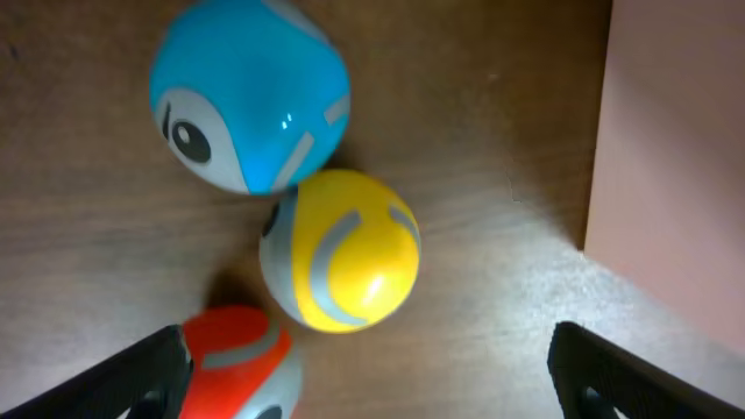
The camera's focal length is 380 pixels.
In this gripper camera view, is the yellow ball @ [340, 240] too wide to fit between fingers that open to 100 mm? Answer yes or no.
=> No
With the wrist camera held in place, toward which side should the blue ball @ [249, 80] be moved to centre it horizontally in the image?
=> Right
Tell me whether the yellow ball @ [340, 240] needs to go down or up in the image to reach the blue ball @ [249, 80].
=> Up
